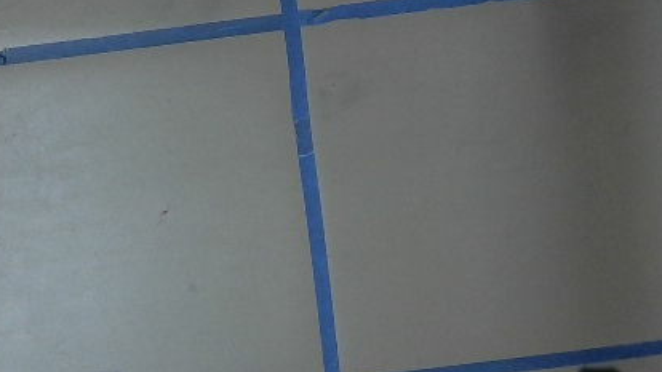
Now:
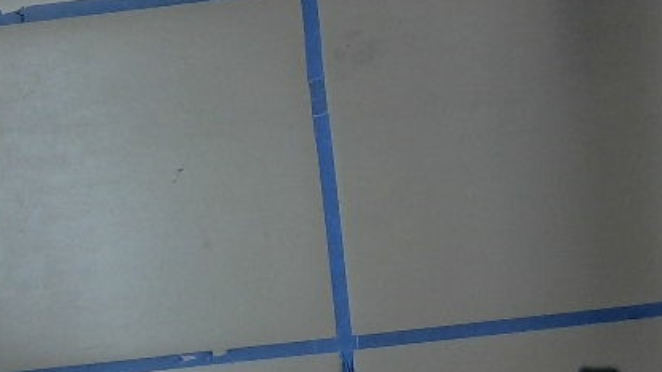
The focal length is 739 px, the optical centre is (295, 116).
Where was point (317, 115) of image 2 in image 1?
[303, 155]
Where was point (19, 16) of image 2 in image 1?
[2, 58]
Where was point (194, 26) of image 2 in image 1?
[178, 66]
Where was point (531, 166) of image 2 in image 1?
[520, 205]
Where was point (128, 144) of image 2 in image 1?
[112, 186]
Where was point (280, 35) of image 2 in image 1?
[265, 75]
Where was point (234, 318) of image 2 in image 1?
[220, 362]
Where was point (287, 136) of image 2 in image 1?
[272, 177]
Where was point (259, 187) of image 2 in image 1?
[245, 228]
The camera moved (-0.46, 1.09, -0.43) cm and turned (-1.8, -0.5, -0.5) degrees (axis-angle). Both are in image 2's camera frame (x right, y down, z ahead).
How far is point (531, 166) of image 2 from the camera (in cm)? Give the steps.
Same point in image 1: (520, 205)
Lens distortion: small
With the camera's turn undone = (520, 205) rotated by (1.8, 0.5, 0.5) degrees = (526, 184)
Parallax in y = 184 - 166 = 18 px
Pixels from centre = 184 - 116 = 68 px
Depth = (focal length * move down - pixels from centre * move ahead) / parallax = (739 * 1.09 - 68 * (-0.43)) / 18 = (805.51 - (-29.24)) / 18 = 834.75 / 18 = 46.4 cm
